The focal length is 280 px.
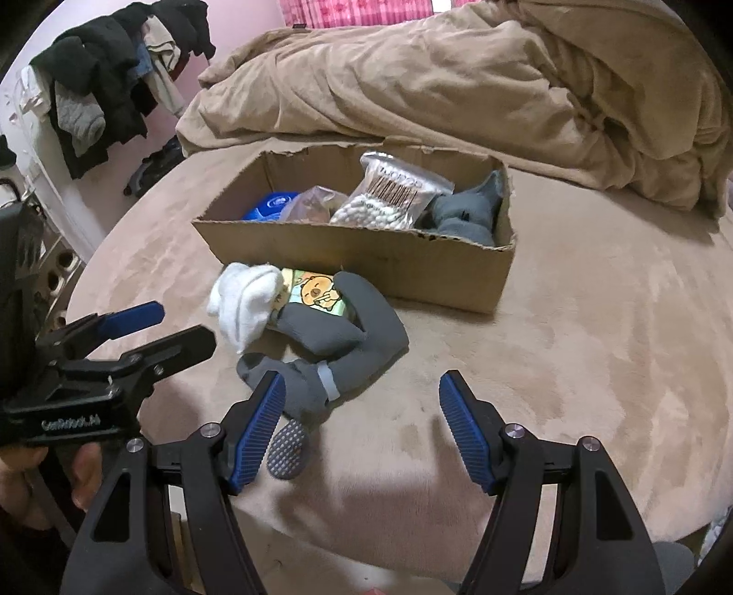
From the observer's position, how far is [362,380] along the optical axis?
0.170 m

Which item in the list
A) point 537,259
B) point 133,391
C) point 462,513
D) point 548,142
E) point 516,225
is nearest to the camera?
point 133,391

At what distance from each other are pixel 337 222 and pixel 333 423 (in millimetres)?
145

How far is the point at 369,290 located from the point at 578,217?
0.899ft

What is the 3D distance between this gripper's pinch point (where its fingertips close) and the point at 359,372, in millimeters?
37

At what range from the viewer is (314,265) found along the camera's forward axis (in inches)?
8.13

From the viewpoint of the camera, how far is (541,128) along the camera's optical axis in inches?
10.22

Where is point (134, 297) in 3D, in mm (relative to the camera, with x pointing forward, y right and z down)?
(269, -287, -3)

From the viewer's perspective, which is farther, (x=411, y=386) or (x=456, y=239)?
(x=411, y=386)

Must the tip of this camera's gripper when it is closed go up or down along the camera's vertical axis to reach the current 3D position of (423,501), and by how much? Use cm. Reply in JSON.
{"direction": "down", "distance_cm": 8.5}

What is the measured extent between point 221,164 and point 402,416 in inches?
20.70

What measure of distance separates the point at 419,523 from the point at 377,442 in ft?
0.201

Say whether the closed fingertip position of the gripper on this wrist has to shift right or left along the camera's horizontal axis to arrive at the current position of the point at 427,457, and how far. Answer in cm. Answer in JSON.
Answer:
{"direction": "right", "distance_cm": 3.9}

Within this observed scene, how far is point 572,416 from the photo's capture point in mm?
139

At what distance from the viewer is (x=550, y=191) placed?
0.280 metres

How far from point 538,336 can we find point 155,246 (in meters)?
0.460

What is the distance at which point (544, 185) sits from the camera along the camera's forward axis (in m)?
0.287

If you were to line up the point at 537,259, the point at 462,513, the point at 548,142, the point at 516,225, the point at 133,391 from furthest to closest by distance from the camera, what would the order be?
the point at 548,142 → the point at 516,225 → the point at 537,259 → the point at 462,513 → the point at 133,391

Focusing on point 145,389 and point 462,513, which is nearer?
point 145,389

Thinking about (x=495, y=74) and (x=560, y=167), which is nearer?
(x=495, y=74)

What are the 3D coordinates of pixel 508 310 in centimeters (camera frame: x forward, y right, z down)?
(19.3, 11.0, 0.8)

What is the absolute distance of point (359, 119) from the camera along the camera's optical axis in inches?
14.32

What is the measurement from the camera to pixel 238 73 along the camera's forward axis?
0.425 metres

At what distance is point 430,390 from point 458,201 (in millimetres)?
143

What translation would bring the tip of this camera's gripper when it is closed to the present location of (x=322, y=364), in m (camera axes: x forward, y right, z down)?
(0.034, -0.024, 0.002)

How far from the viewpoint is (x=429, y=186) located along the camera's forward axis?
0.713 feet

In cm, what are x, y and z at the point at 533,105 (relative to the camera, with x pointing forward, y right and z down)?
(24.1, 21.3, -24.2)
